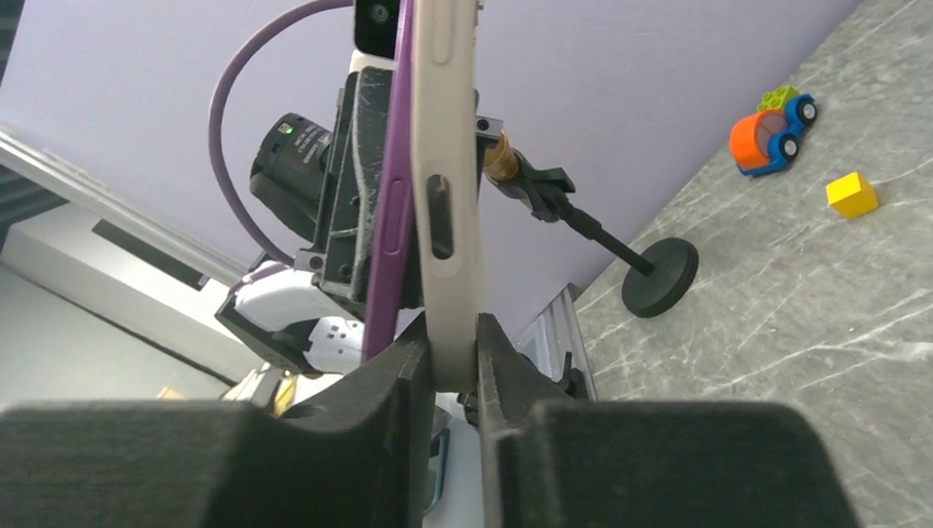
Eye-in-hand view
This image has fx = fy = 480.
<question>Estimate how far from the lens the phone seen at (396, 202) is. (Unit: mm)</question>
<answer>120 millimetres.</answer>
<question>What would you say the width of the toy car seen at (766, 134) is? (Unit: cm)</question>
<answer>8.8 centimetres.</answer>
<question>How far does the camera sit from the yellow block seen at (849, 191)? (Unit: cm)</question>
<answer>39.2 centimetres.</answer>
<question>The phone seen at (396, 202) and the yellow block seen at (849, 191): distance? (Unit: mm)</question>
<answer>430 millimetres.</answer>
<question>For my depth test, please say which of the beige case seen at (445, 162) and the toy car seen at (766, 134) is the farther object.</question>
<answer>The toy car.</answer>
